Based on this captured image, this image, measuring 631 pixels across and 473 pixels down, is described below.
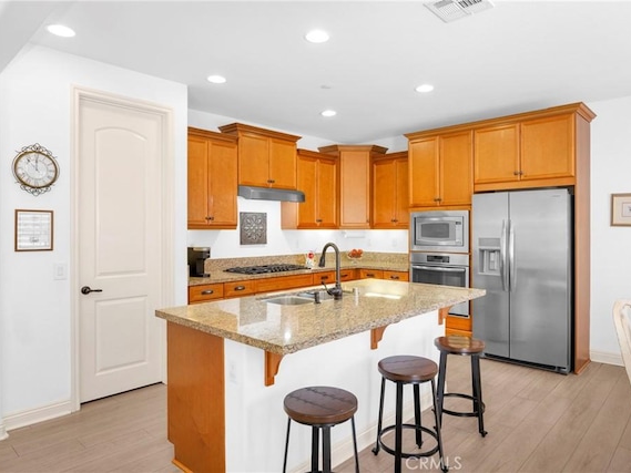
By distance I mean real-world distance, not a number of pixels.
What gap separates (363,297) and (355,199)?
324 centimetres

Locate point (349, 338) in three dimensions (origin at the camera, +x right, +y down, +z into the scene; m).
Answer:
(0.21, 0.62, 2.56)

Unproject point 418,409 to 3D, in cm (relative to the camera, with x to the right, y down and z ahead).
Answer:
(63, 105, 256)

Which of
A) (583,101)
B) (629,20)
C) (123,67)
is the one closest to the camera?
(629,20)

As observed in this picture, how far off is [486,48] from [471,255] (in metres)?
2.25

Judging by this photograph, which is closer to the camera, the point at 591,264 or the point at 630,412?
the point at 630,412

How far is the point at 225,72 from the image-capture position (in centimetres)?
354

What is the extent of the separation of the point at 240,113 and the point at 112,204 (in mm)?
1886

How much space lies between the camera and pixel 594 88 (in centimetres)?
385

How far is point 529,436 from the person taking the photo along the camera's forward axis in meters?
2.74

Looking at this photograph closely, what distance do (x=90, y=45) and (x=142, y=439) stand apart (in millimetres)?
2719

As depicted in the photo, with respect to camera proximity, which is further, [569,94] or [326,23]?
[569,94]

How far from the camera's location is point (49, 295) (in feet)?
10.1

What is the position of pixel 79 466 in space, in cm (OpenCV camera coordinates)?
(-135, 132, 245)

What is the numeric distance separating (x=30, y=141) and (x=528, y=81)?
12.9ft

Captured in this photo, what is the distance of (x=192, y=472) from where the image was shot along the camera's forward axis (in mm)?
2289

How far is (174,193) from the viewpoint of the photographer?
12.3 ft

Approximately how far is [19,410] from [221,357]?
1905mm

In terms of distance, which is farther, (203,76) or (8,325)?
(203,76)

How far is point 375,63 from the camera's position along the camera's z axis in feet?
10.9

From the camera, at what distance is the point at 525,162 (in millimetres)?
4207

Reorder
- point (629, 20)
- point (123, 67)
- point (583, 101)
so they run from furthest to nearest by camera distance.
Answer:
point (583, 101)
point (123, 67)
point (629, 20)

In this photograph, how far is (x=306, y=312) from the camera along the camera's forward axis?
231cm
